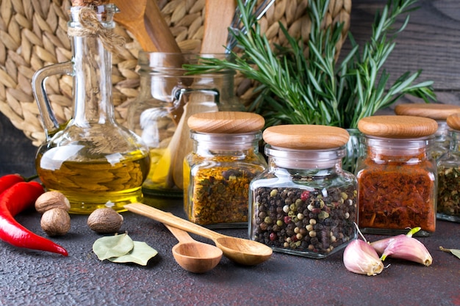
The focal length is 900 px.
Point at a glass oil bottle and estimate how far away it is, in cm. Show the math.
Position in the image: (91, 127)
Edge pixels: (81, 6), (95, 208)
Size in pixels = √((95 − 81)² + (208 − 6)²) = 202 px
Actual size ≈ 17.0 cm
Distance = focal length × actual size / size in pixels = 900 × 17.0 / 202 = 75.7 cm
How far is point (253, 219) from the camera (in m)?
0.667
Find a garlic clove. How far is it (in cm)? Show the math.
Position in the image: (408, 250)
Edge pixels: (387, 246), (430, 255)
Size in pixels = √((430 − 387)² + (255 − 246)²) = 44 px
Actual size ≈ 3.2 cm
Distance = focal length × actual size / size in pixels = 900 × 3.2 / 44 = 65.5 cm
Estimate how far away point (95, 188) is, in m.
0.748
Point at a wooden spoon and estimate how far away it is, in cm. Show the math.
Position in the image: (221, 241)
Edge pixels: (126, 205), (267, 259)
Size in pixels = √((267 − 126)² + (259 − 205)²) = 151 px
Actual size ≈ 10.9 cm
Distance = focal length × actual size / size in pixels = 900 × 10.9 / 151 = 65.0 cm
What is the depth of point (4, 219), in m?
0.686
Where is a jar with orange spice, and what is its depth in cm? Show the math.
Position in the image: (397, 175)
Edge pixels: (394, 234), (397, 117)
Size in pixels = √((397 − 394)² + (234 − 117)²) = 117 px
Actual size ≈ 9.0 cm
Distance = focal length × actual size / size in pixels = 900 × 9.0 / 117 = 69.2 cm
